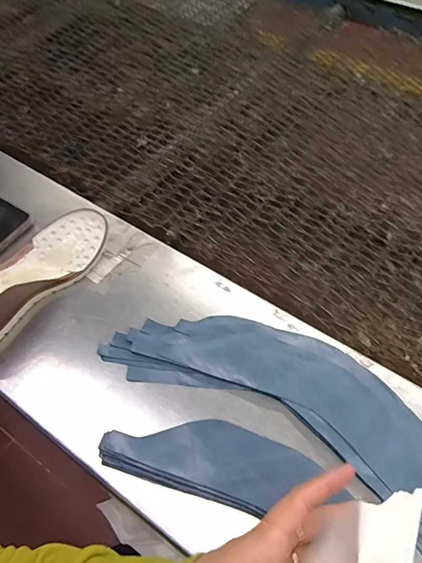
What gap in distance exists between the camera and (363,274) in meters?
0.557

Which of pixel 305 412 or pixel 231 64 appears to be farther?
pixel 231 64

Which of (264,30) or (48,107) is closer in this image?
(48,107)

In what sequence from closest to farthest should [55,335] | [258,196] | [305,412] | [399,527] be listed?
[399,527] < [305,412] < [55,335] < [258,196]

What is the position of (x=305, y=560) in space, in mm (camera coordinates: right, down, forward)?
(62, 182, 260)

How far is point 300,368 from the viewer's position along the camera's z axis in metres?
0.430

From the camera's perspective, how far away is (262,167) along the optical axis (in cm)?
68.0

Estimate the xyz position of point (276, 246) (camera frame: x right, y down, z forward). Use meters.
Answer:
(0.090, -0.046, 0.587)

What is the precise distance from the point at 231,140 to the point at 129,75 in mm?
305

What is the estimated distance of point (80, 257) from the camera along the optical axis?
1.741 ft

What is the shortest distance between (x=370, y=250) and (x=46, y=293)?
0.428 metres

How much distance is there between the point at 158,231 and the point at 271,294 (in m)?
0.184

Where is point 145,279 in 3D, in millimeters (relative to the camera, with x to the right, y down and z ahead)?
(-82, -2, 526)

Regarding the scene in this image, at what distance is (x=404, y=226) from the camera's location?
1.981 ft

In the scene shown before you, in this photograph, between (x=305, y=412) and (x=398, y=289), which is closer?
(x=305, y=412)

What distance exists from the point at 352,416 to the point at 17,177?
0.591m

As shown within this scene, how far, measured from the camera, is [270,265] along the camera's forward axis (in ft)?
1.867

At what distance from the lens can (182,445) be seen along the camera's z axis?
1.260ft

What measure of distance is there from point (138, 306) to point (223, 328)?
0.109 meters

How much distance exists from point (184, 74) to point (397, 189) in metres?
0.442

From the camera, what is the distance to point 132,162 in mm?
698

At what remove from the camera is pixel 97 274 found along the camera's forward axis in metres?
0.529

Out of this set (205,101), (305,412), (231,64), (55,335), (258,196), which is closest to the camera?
(305,412)
